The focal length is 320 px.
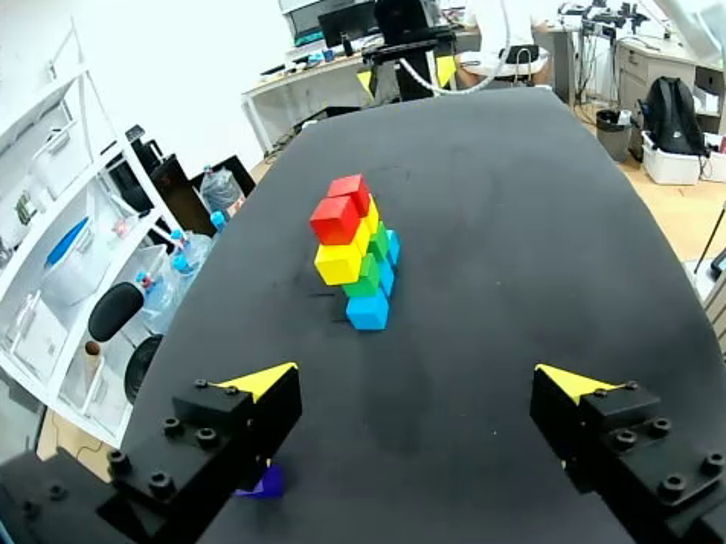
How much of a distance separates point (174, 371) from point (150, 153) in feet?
6.27

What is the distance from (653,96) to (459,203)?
1.76 meters

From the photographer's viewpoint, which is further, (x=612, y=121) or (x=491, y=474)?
(x=612, y=121)

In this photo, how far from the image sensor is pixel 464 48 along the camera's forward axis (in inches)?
81.11

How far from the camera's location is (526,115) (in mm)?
541

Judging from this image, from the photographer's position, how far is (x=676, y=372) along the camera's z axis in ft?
0.54

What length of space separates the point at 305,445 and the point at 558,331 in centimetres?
24.8

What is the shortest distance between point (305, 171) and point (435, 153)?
266mm

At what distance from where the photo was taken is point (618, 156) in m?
1.39

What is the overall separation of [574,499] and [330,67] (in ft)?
9.15

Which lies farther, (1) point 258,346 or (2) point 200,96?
(2) point 200,96

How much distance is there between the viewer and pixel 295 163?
67.9 centimetres

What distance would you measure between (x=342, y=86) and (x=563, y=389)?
3.54 metres

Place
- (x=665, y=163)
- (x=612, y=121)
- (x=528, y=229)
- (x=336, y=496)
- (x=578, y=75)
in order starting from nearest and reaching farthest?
(x=336, y=496) < (x=528, y=229) < (x=665, y=163) < (x=612, y=121) < (x=578, y=75)

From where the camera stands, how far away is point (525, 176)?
0.41m

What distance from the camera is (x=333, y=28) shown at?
7.546ft

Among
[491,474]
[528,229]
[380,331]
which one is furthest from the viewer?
[528,229]

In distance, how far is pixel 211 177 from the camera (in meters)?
1.98

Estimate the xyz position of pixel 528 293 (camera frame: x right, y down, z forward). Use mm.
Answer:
(160, 23, 283)

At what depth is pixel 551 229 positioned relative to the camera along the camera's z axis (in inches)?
12.80

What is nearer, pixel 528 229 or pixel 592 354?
pixel 592 354

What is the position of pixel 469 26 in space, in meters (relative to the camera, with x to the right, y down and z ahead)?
(0.717, -1.835, 1.783)

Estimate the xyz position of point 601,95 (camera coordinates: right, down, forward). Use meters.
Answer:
(1.941, -1.483, 1.821)
